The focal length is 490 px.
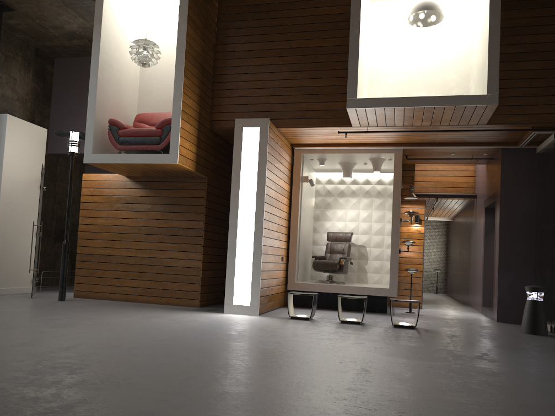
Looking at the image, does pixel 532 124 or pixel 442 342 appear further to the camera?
pixel 532 124

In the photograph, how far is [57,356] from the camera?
3.89 m

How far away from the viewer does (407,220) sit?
10447mm

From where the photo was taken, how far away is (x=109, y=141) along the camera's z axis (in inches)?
320

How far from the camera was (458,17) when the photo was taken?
27.8 ft

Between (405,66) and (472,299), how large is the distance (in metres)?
5.75

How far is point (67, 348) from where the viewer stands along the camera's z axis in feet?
13.8

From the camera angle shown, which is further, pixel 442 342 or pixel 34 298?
pixel 34 298

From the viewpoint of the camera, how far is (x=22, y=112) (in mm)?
10099

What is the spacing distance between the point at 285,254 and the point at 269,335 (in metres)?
3.63

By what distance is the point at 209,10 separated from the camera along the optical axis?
835cm

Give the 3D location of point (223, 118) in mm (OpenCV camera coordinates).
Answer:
(-926, -1536, 8460)

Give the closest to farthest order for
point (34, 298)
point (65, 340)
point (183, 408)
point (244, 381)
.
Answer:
point (183, 408) < point (244, 381) < point (65, 340) < point (34, 298)

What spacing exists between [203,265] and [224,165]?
1.99 meters

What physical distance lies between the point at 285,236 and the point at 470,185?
5.19m

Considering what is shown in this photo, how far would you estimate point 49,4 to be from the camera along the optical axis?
8625 mm

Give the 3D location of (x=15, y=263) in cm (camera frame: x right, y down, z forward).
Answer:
(-481, 102, 893)

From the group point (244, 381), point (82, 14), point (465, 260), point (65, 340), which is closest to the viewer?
point (244, 381)

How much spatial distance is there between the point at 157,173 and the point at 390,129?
12.9ft

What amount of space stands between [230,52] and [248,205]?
2.83m

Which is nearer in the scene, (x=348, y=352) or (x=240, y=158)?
(x=348, y=352)

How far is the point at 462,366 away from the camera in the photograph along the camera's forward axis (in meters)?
4.33

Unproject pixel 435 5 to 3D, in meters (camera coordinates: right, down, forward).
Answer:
(2.34, -3.00, 7.37)
